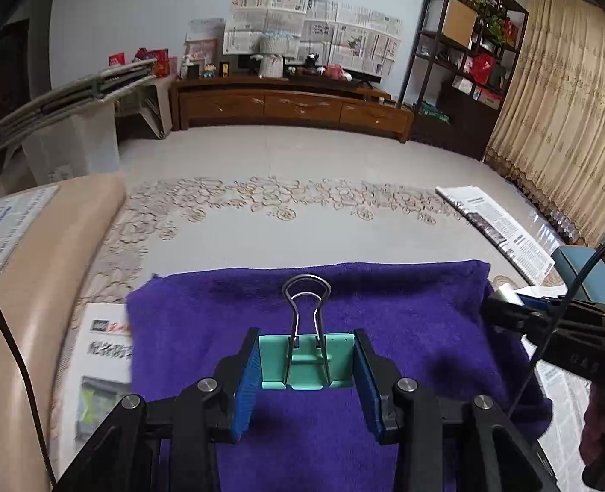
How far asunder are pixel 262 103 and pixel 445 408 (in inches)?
76.44

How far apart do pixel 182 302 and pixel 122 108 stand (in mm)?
1974

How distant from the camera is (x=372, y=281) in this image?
23.6cm

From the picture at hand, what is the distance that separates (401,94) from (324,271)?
244.3 centimetres

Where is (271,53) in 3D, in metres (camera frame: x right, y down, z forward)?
(-0.216, -1.321, 1.436)

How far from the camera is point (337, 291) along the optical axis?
0.767 ft

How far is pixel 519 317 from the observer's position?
12.4cm

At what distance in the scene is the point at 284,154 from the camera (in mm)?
1441

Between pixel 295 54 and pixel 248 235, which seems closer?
pixel 248 235

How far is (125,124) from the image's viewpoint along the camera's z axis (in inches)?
58.54

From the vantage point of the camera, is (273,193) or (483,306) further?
(273,193)

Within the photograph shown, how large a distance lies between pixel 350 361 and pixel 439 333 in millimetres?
171

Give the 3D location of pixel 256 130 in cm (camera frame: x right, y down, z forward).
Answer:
(-31.8, -80.7, 169.1)

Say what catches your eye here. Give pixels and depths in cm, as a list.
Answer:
- purple towel [417, 313]: 23.9 cm
- green binder clip [305, 364]: 10.4 cm
- tabletop [310, 215]: 34.2 cm

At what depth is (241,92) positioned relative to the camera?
1573 mm

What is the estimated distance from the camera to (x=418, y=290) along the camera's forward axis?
0.250m

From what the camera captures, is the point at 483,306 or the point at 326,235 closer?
the point at 483,306

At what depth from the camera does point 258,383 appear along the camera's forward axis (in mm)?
96
